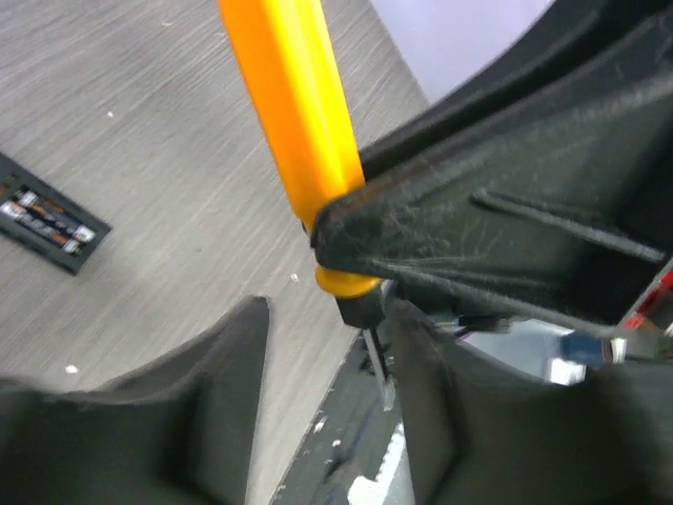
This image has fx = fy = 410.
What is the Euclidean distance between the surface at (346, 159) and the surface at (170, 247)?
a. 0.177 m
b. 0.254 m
b
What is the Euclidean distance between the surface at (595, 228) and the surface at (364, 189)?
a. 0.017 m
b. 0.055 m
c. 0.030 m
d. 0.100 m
b
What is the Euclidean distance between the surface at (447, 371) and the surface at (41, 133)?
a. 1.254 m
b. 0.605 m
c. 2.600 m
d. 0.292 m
d
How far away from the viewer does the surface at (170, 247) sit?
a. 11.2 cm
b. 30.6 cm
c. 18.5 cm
b
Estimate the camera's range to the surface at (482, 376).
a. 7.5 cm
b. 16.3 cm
a
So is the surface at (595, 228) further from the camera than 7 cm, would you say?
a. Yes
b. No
a
